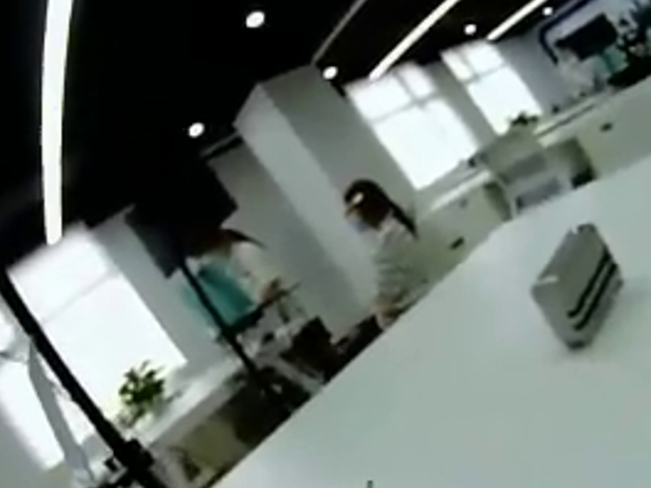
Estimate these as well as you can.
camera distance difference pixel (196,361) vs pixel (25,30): 2.21 m
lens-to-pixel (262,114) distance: 4.45 m
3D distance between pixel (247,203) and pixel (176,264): 3.14 m
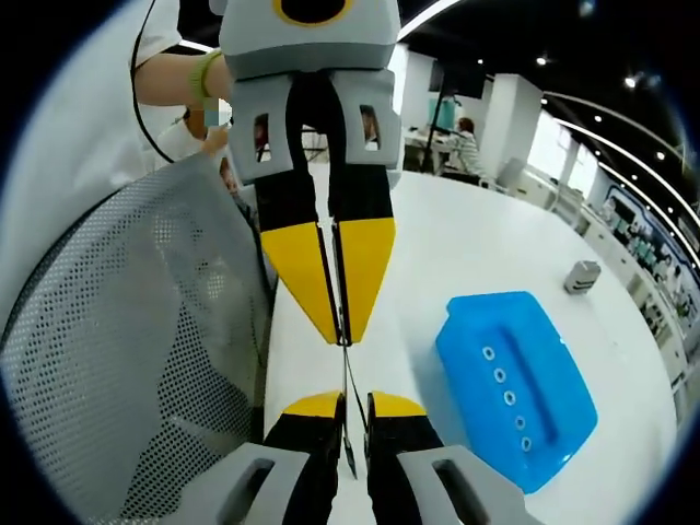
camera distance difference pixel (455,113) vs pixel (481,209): 0.78 m
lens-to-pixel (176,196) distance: 0.13 m
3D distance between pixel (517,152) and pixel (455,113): 2.67 m
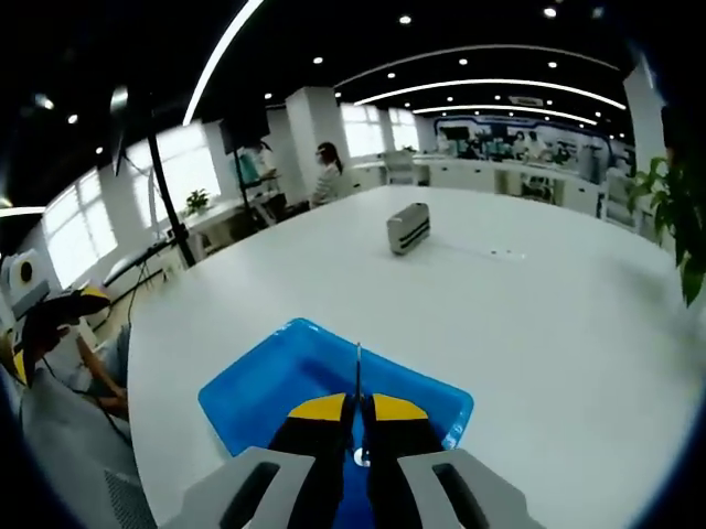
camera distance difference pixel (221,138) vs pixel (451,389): 3.14 m
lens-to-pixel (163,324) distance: 0.33 m
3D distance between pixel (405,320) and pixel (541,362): 0.16 m
